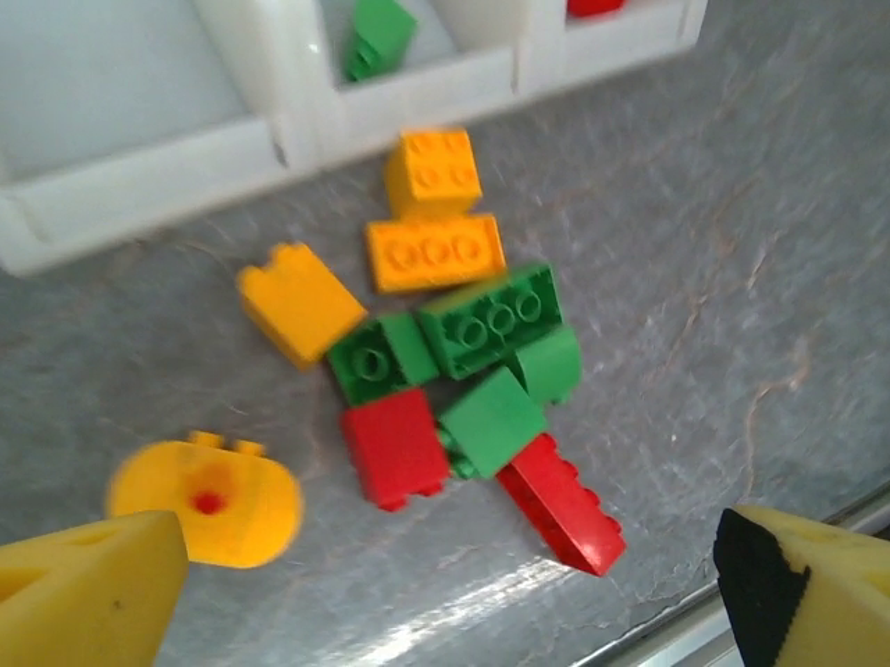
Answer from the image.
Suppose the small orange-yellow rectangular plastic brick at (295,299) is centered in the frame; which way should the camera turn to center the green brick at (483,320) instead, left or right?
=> right
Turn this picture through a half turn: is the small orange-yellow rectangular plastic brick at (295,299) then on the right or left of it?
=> right
